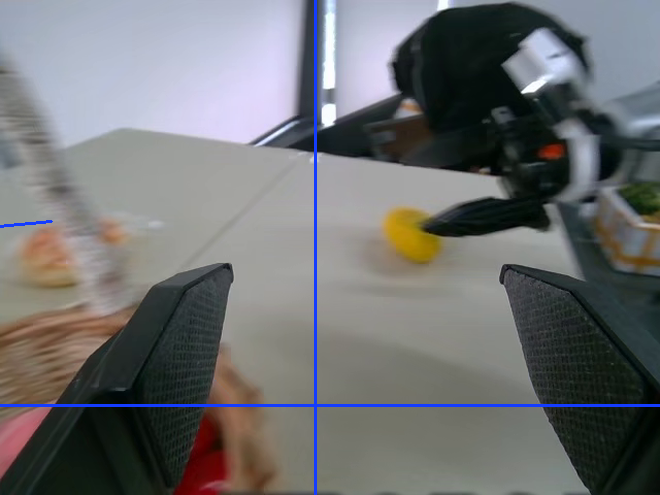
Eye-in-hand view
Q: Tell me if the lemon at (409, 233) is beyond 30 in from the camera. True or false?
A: False
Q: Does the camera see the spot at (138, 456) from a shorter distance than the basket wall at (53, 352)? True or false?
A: True
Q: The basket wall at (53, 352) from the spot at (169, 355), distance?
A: 7.7 in
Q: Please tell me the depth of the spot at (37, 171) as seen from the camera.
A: 5.8 in
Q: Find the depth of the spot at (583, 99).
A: 10.0 in
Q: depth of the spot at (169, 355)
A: 2.6 in
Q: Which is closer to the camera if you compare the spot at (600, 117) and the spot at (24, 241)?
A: The spot at (600, 117)
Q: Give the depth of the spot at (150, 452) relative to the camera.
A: 2.5 in
